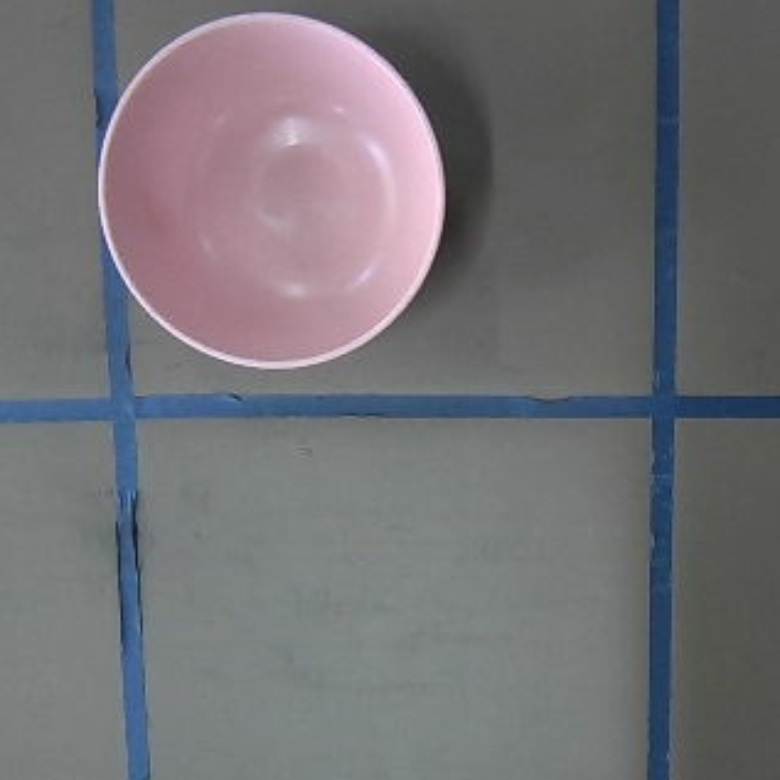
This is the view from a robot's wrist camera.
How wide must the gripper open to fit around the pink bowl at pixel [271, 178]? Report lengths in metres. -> 0.132 metres
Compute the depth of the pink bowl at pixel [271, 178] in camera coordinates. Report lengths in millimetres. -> 482 millimetres
